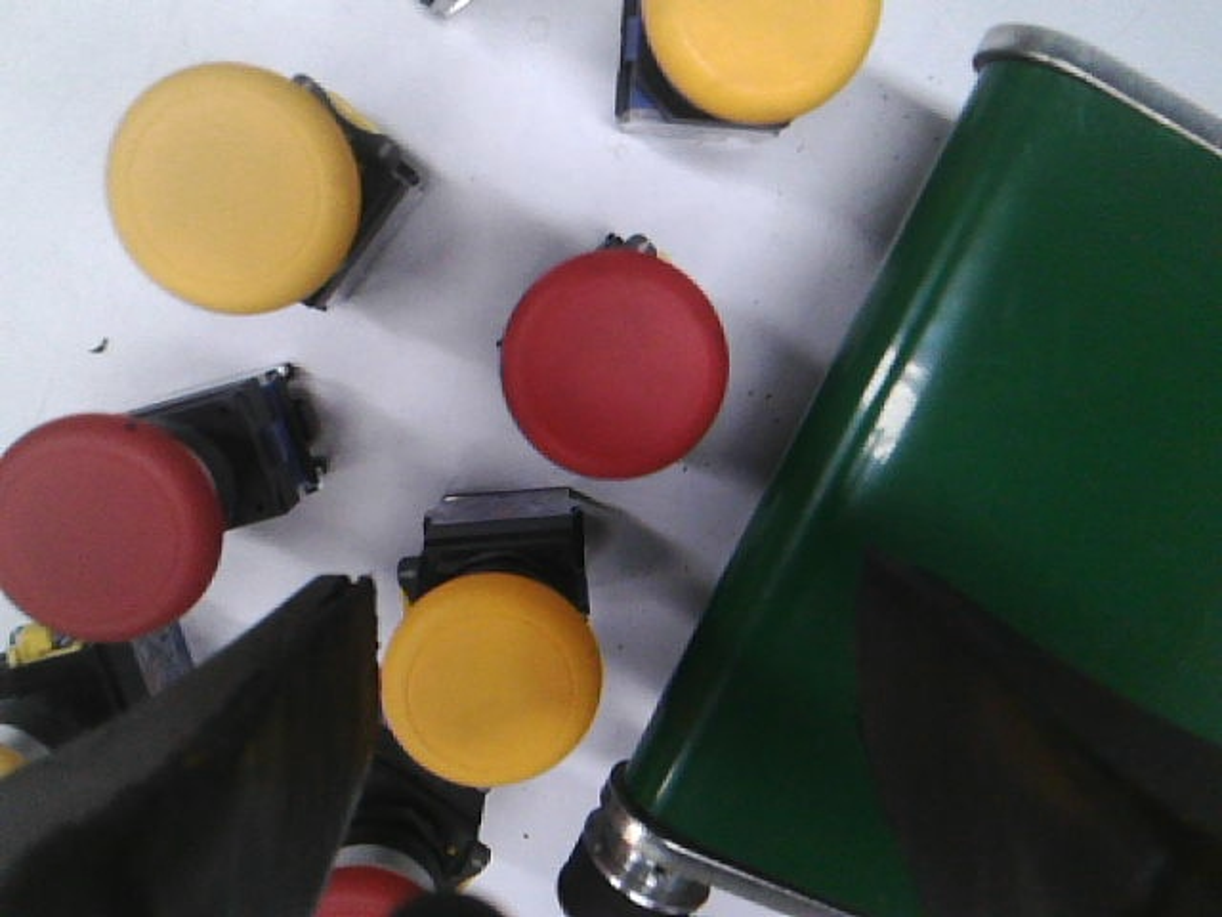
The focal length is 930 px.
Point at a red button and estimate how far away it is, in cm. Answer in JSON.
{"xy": [615, 365], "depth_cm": 15.3}
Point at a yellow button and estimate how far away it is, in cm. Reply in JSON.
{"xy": [491, 677], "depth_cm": 16.2}
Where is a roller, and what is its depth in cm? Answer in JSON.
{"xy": [659, 870], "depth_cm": 17.5}
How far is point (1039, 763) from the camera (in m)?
0.080
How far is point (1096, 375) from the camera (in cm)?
16.3
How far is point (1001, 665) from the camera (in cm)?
8.9
